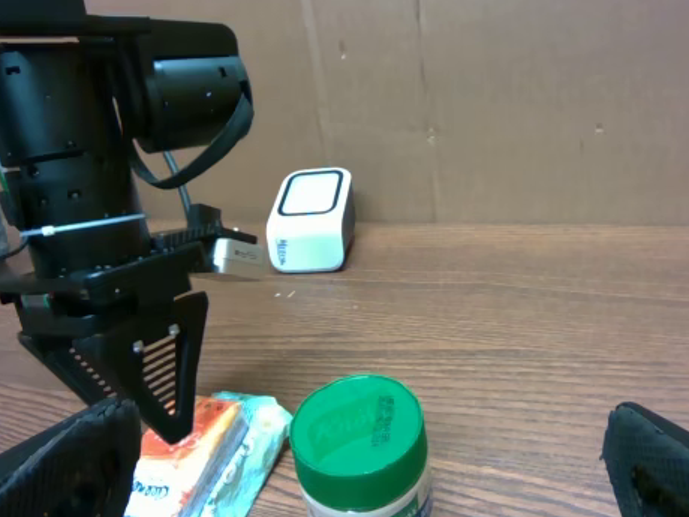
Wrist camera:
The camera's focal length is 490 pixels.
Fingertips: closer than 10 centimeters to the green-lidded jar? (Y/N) N.
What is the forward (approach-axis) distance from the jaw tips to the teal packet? 14.1 centimeters.
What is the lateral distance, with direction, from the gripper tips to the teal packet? Left by 7.7 centimeters.
